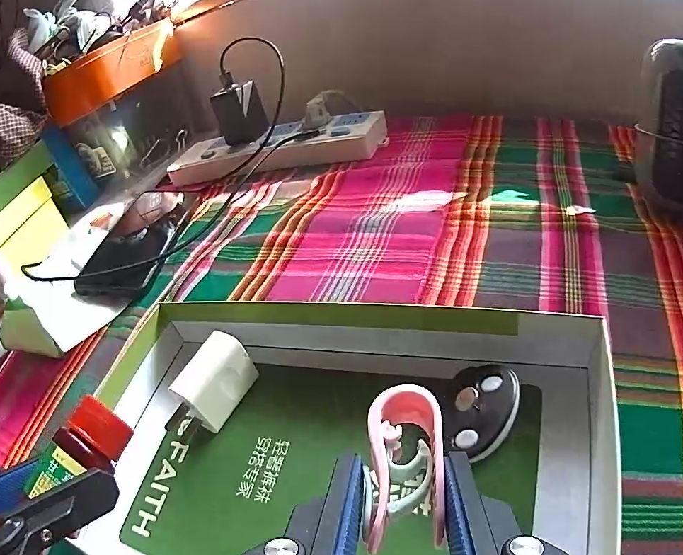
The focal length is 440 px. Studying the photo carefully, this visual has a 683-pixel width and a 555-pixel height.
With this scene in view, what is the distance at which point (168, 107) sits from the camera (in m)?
0.618

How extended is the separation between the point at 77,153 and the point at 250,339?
545 mm

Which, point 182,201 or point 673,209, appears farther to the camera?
point 182,201

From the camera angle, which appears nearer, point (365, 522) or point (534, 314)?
point (365, 522)

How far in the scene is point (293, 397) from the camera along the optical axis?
0.211m

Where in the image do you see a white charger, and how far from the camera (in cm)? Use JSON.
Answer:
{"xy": [214, 381], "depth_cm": 19.7}

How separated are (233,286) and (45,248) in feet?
1.321

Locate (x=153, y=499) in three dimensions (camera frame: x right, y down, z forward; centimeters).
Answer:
(-9.9, 10.5, 18.4)

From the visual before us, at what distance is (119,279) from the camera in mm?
329

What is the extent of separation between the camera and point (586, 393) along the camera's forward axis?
0.167 m

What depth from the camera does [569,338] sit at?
0.169 m

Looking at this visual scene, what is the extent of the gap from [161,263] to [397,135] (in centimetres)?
26.6

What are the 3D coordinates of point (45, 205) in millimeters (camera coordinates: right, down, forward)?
(-419, -121, 509)

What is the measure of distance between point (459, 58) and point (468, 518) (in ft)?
1.616

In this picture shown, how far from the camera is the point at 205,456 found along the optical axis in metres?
0.197

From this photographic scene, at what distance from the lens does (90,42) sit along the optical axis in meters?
0.465

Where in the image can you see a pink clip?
(408, 448)

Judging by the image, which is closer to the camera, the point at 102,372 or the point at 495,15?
the point at 102,372

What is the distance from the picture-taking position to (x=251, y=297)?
286 millimetres

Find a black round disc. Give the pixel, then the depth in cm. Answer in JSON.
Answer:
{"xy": [482, 409], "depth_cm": 15.6}
